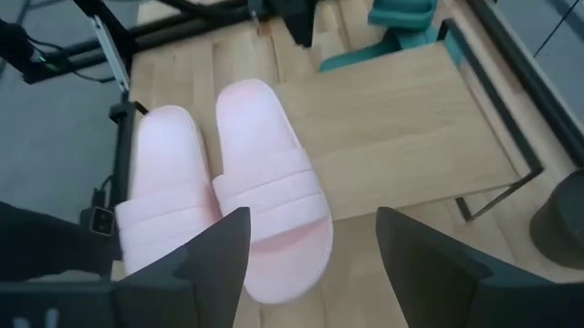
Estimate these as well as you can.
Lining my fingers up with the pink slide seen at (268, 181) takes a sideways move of 2.9 centimetres left.
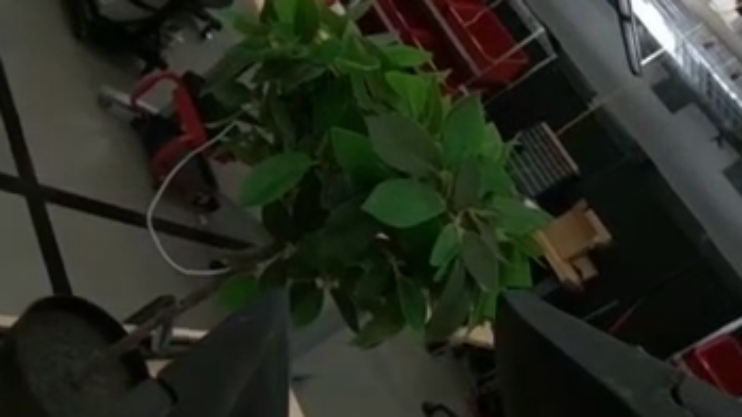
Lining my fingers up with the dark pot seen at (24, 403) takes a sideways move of 21.0 centimetres left.
